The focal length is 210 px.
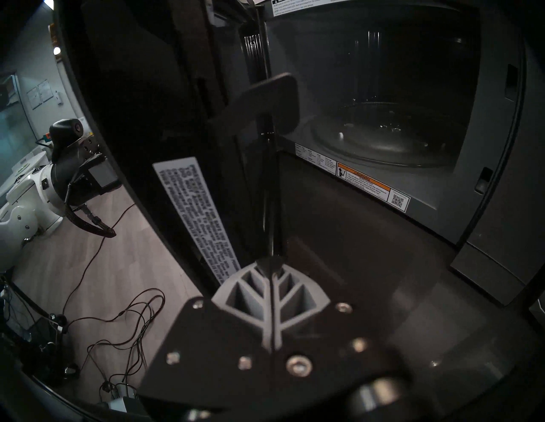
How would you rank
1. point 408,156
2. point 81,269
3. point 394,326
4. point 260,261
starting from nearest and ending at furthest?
point 260,261 → point 394,326 → point 408,156 → point 81,269

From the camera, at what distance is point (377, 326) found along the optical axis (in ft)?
0.62

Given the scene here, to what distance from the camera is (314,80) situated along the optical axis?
0.45 meters

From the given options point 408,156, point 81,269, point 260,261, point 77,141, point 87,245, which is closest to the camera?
point 260,261

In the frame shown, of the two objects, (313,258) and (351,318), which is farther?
(313,258)

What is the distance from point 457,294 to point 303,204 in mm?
240

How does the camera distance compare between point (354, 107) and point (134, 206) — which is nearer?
point (354, 107)

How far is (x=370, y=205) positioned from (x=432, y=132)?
0.22 meters

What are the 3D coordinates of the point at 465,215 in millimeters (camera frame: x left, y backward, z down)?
(-222, -201, 11)

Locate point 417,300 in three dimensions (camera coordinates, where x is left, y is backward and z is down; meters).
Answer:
(-0.160, -0.200, 0.102)

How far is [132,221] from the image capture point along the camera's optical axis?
5.969 feet

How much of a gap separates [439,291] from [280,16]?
453 millimetres

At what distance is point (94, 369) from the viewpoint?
83.7cm

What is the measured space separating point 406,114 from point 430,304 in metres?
0.44

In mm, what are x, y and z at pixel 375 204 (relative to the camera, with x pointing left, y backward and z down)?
(-168, -319, -3)

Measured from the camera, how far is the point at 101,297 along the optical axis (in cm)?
122.0

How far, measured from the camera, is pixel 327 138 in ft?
1.29

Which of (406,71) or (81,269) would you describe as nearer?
(406,71)

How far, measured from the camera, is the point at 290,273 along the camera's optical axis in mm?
101

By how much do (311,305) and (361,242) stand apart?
214mm

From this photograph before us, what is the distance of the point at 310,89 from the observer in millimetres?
457

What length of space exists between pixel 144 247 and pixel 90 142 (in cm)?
154.6

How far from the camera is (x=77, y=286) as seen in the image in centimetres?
130.5
